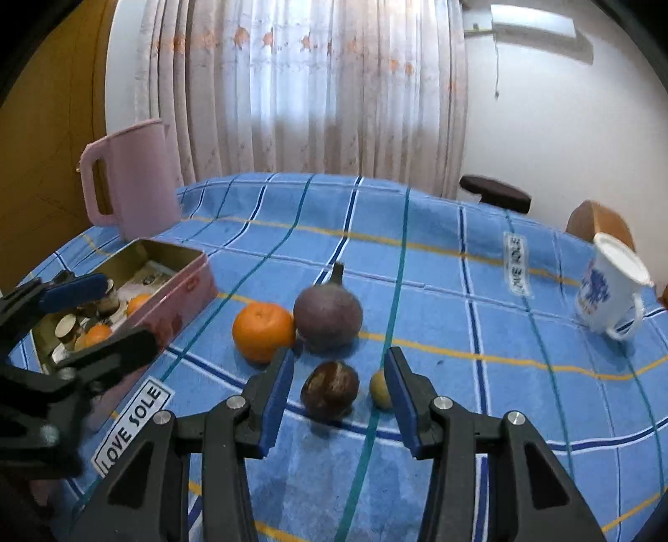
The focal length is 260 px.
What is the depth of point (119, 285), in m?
0.24
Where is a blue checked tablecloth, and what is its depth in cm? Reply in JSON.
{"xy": [439, 292], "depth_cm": 24.5}
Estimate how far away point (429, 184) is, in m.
1.88
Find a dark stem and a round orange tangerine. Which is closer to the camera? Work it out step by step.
Dark stem: at (337, 273), depth ≈ 18.8 cm
Round orange tangerine: at (263, 332), depth ≈ 16.6 cm
Compare the depths: 16.6 < 18.8
Answer: round orange tangerine
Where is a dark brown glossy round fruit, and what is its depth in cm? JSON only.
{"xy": [330, 390], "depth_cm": 13.2}
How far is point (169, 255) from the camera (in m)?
0.25
